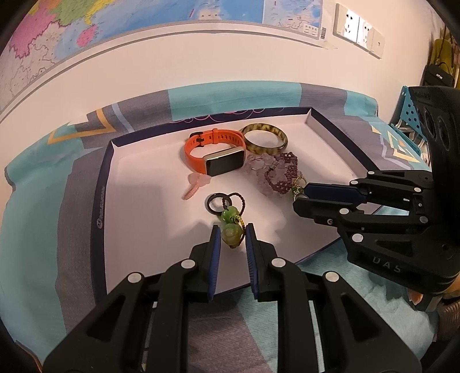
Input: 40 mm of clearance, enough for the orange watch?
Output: No
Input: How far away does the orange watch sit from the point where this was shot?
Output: 167 mm
